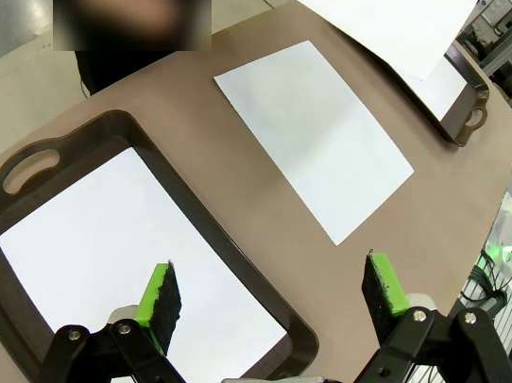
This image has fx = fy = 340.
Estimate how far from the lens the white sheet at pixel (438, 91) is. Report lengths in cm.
I'd say 63.5 centimetres.

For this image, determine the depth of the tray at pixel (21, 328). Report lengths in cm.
Roughly 28.6 centimetres.

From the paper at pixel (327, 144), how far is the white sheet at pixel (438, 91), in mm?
Approximately 335 millimetres.

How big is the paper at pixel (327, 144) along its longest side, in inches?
I'd put the paper at pixel (327, 144) at 11.6 inches.

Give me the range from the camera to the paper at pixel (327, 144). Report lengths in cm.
The paper at pixel (327, 144) sits about 50.1 centimetres away.

